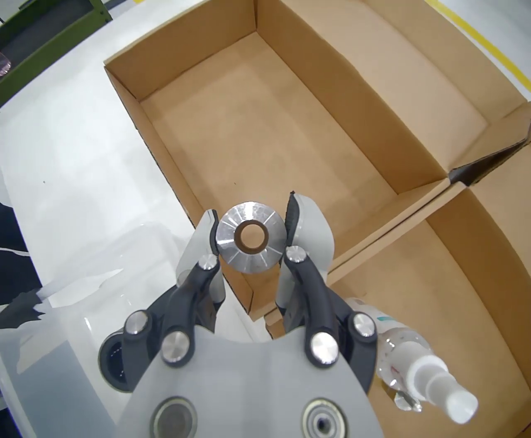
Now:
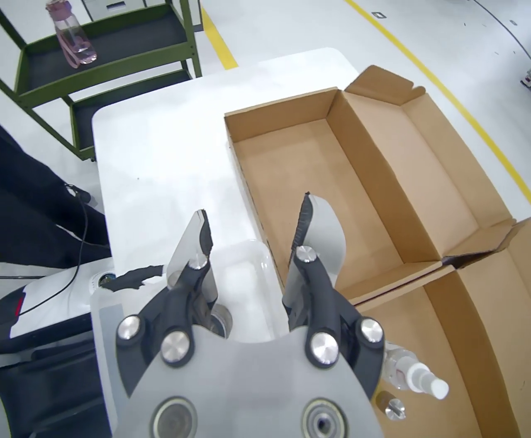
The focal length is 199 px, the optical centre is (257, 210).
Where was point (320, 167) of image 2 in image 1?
[260, 98]
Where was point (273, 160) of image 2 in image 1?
[197, 108]
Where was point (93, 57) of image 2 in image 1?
[7, 67]
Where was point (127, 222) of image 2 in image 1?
[46, 238]
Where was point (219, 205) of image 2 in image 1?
[144, 186]
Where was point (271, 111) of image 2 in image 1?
[168, 38]
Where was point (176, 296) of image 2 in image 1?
on the gripper
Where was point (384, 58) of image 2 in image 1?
out of view
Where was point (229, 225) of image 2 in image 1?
[160, 207]
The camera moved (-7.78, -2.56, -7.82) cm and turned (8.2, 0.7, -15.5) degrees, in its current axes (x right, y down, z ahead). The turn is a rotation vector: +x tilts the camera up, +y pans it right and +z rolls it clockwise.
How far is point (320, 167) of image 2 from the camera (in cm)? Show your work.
Match in image 1: (260, 98)
Lens distortion: small
Corrected for the turn = (260, 98) rotated by (-8.2, -0.7, 15.5) degrees = (282, 137)
Parallax in x = 282 − 320 = -38 px
Pixels from centre = 282 − 257 = 25 px
Depth = (focal length × move right − pixels from centre × move ahead) / parallax = (199 × (-7.78) − 25 × (-7.82)) / (-38) = (-1548.22 − (-195.5)) / (-38) = -1352.72 / (-38) = 35.6 cm
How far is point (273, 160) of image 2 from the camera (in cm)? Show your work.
Match in image 1: (197, 108)
Lens distortion: small
Corrected for the turn = (197, 108) rotated by (-8.2, -0.7, 15.5) degrees = (222, 130)
Parallax in x = 222 − 273 = -51 px
Pixels from centre = 222 − 257 = -35 px
Depth = (focal length × move right − pixels from centre × move ahead) / parallax = (199 × (-7.78) − (-35) × (-7.82)) / (-51) = (-1548.22 − 273.7) / (-51) = -1821.92 / (-51) = 35.7 cm
